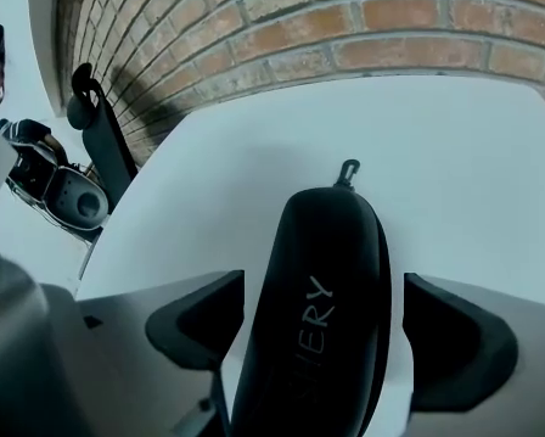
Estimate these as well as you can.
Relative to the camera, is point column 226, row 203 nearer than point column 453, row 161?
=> No
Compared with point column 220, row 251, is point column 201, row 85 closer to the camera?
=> No
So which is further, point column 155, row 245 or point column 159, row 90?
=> point column 159, row 90
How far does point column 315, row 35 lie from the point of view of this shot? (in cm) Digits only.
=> 19.2
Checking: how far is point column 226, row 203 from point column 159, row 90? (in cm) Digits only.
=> 54.6
